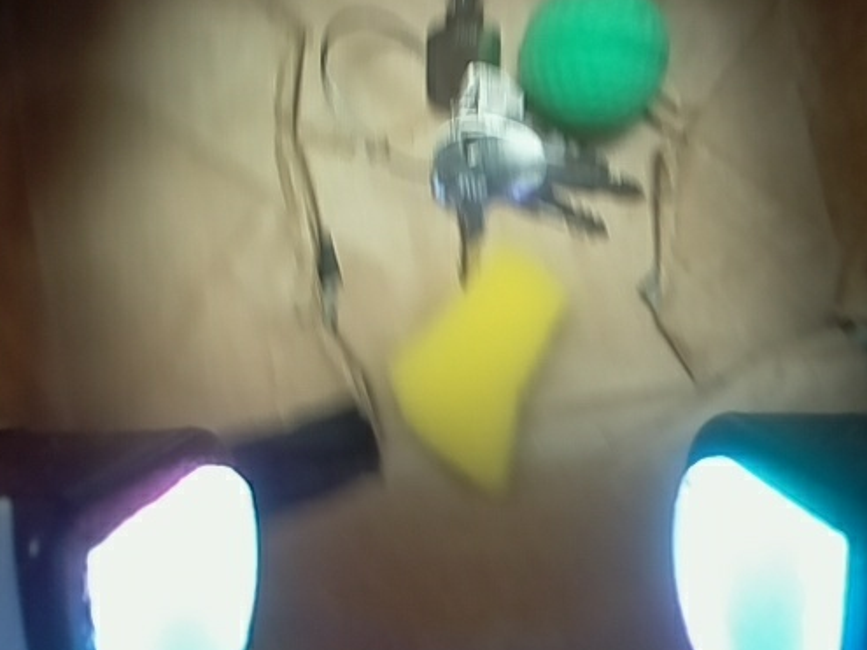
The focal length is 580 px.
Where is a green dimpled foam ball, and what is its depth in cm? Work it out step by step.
Location: (592, 62)
Opposite edges: (519, 56), (668, 56)
Span in pixels = 668 - 519 = 149 px
Physical span ~ 3.9 cm
Distance = focal length * physical span / span in pixels = 580 * 3.9 / 149 = 15.2 cm
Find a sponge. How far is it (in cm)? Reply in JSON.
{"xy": [480, 361], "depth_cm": 16.2}
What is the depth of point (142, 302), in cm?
17.9
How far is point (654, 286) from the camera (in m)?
0.177
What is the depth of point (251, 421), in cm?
17.9
